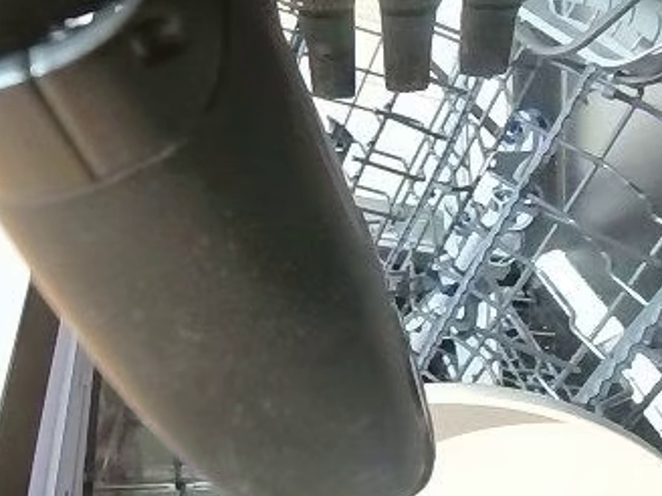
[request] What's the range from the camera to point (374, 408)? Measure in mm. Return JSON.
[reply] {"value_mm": 79}
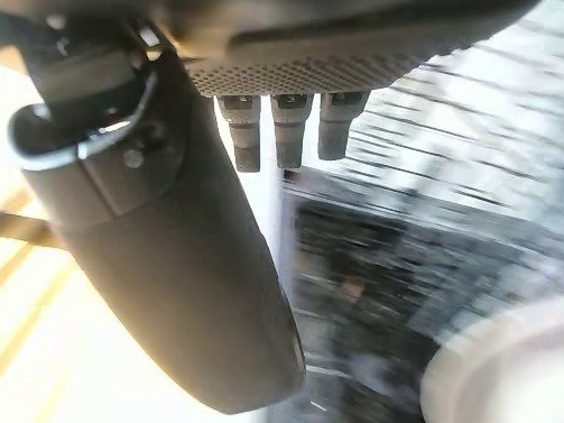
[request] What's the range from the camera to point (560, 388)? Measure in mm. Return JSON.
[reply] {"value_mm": 215}
